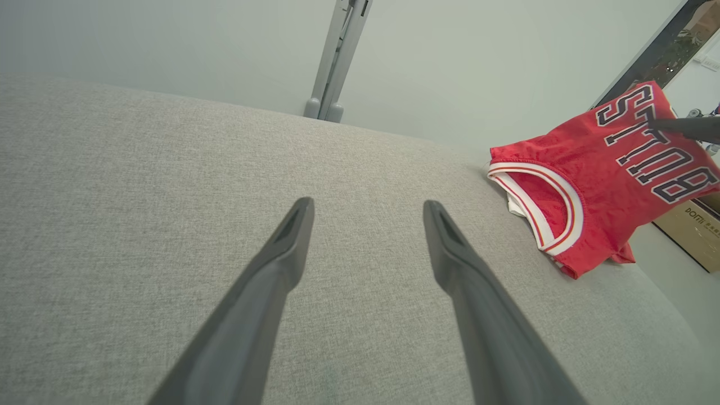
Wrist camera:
If I'm looking through this camera, how far away is pixel (121, 331) in mm? A rough figure will do. Tell me briefly.
139 millimetres, roughly.

Estimate depth: the garment @ (596, 175). (in mm) A rough figure will do. Tell me briefly.
Depth: 362 millimetres.

Along the viewing direction, how far away is pixel (390, 16) in mm? A rough figure will do. Tell me briefly.
It's about 670 millimetres away.

Taking pixel (237, 308) as the closer one, how much farther is pixel (394, 251) in mm? A rough figure will do. Tell me briefly.
It's 187 millimetres deeper.

Does pixel (352, 97) fall at a range of less than 450 millimetres from the camera?
no

How far into the scene is pixel (73, 300), counting from the camera in mm? A rough figure will do. Tell me briefly.
It's roughly 140 millimetres from the lens.

i need the depth for pixel (475, 228)
(in mm) A rough figure will do. Tell me briefly.
The camera is 324 millimetres from pixel (475, 228).

